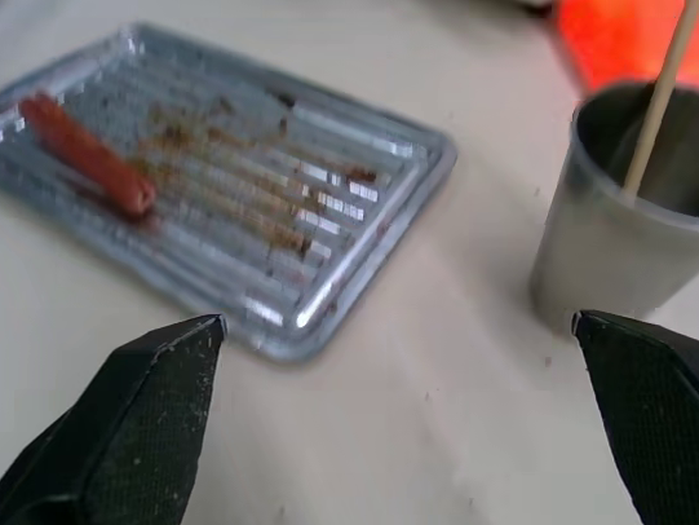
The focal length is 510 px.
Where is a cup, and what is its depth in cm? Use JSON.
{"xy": [659, 211], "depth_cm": 13.5}
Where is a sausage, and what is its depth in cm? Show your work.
Location: (87, 157)
Opposite edges: (75, 168), (99, 140)
Apparent span = √((99 − 75)² + (168 − 140)²) = 37 px
Real span ≈ 1.7 cm
Depth = focal length × real span / apparent span = 510 × 1.7 / 37 = 23.4 cm
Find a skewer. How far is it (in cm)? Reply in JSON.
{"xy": [662, 79], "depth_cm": 15.4}
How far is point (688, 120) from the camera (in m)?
0.16
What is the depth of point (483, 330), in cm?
20.6
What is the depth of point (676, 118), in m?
0.16
